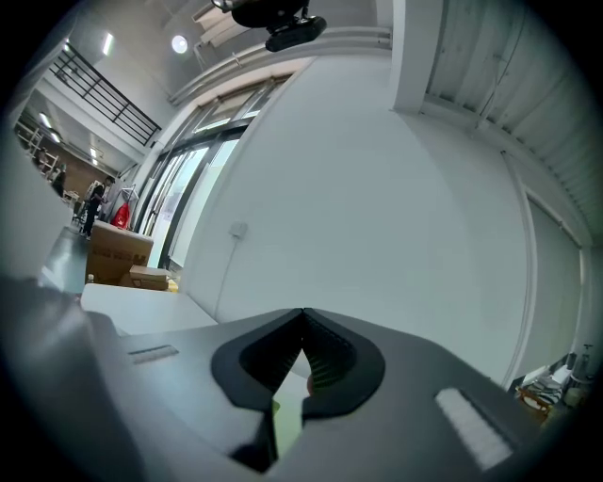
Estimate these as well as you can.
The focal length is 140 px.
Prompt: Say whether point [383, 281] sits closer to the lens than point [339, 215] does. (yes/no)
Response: Yes

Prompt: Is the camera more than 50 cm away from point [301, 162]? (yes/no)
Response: Yes

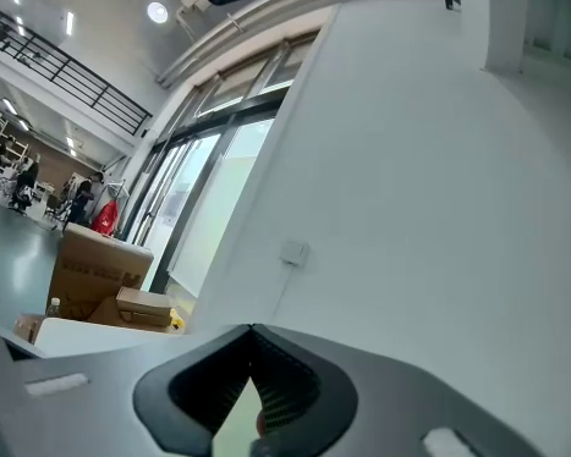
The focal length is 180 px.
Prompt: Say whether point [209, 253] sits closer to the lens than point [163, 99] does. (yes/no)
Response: Yes

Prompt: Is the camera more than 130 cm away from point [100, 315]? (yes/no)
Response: No

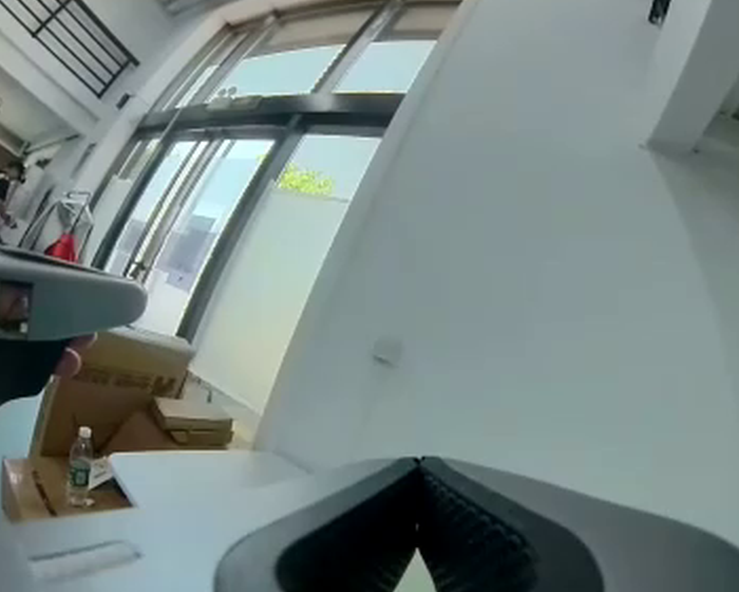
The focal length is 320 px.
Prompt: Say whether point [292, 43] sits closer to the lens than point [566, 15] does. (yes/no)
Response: No

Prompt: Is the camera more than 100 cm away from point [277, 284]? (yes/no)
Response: Yes

